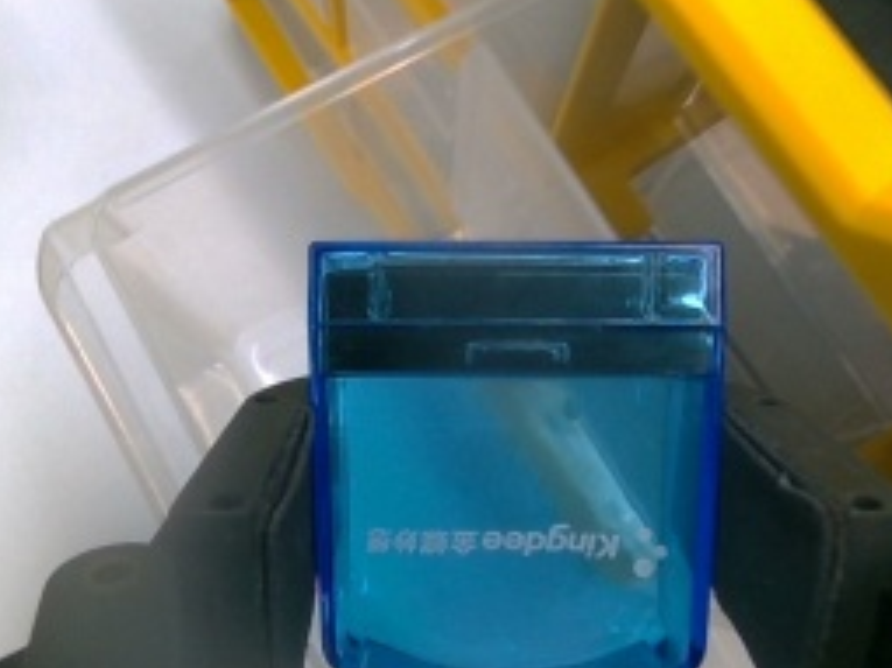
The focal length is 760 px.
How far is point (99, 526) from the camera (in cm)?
38.7
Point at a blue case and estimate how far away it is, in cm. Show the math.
Pixel: (519, 361)
Edges: (316, 480), (715, 480)
Apparent span = 715 − 316 = 399 px
Physical span ≈ 4.4 cm
Distance = focal length × physical span ÷ apparent span = 760 × 4.4 ÷ 399 = 8.4 cm
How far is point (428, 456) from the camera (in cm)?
8.3
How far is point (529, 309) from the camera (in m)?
0.082
